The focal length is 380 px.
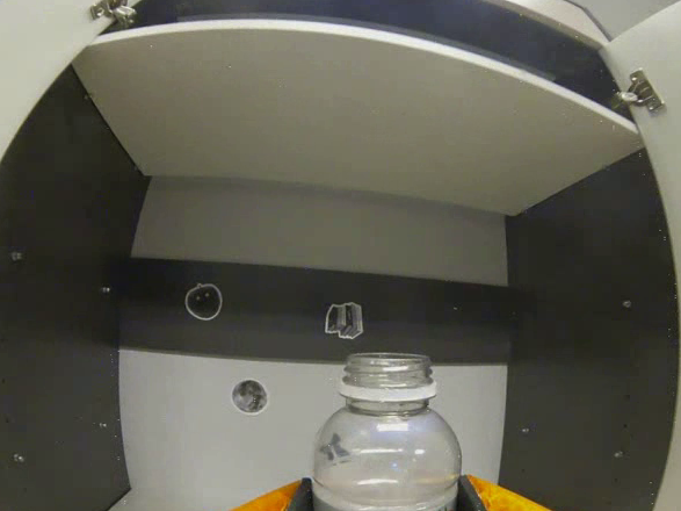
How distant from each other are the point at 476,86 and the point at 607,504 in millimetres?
412

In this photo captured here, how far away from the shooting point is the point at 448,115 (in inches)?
10.93

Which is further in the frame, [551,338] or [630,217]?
[551,338]

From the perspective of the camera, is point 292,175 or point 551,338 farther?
point 292,175

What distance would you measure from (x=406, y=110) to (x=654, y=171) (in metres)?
0.216

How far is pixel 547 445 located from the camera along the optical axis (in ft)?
0.986

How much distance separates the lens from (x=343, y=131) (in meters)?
0.318

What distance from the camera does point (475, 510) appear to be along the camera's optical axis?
9.3 cm

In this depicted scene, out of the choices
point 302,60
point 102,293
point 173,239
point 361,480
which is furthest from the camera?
point 173,239

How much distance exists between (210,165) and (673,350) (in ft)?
1.554

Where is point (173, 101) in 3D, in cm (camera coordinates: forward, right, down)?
(26.6, -14.2, -15.2)

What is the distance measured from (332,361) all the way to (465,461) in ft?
0.736

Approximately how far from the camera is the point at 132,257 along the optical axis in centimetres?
37.8

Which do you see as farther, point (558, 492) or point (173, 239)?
point (173, 239)

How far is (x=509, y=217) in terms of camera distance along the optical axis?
1.507ft

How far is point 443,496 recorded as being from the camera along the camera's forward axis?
3.97 inches

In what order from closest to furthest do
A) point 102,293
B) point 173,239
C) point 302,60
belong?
1. point 302,60
2. point 102,293
3. point 173,239

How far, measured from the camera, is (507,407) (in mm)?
391

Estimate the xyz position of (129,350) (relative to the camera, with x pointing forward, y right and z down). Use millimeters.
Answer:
(348, -235, 104)

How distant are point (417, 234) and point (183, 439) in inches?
14.82

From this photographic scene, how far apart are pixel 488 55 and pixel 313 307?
0.388m

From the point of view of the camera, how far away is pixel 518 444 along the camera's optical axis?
1.146 feet

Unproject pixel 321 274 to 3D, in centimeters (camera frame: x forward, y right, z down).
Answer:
(40.1, -2.0, 2.3)
